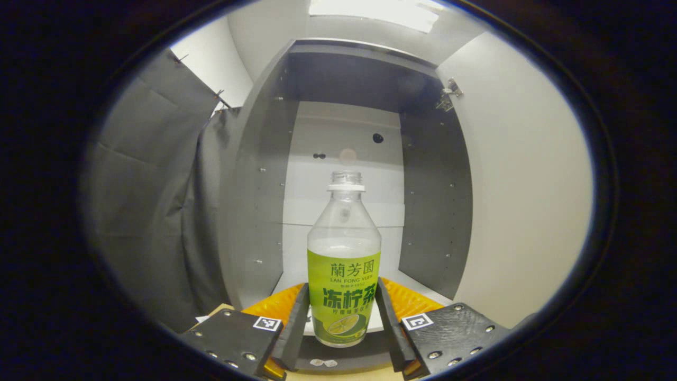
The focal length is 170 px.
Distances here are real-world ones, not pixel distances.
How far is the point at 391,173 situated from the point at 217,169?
0.834 m

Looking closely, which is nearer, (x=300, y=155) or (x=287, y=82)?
(x=287, y=82)

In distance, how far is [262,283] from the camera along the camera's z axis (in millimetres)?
242

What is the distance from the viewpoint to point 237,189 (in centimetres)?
17.4

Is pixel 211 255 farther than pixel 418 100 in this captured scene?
Yes

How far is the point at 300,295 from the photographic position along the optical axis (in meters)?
0.104

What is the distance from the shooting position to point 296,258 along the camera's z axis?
444 millimetres

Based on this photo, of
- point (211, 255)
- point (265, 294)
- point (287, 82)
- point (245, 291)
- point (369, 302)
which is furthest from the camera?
point (211, 255)

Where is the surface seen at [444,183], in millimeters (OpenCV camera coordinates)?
(236, -20, 319)

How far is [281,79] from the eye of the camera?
251 millimetres

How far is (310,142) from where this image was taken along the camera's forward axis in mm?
496

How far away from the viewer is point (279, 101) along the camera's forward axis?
0.288m

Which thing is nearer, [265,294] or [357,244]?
[357,244]

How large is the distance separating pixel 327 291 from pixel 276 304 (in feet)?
0.130

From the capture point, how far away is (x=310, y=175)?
1.572 ft

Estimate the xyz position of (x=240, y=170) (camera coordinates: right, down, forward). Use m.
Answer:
(-0.117, -0.029, 0.180)

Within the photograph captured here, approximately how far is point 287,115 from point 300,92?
0.508ft

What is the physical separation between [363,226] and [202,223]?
874mm

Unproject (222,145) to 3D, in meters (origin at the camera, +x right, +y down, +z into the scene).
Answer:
(-0.621, -0.284, 0.728)

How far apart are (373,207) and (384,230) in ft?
0.289

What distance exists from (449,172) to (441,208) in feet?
0.295

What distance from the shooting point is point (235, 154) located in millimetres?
165

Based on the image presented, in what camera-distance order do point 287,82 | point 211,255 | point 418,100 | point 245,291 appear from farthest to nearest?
point 211,255 > point 418,100 > point 287,82 > point 245,291
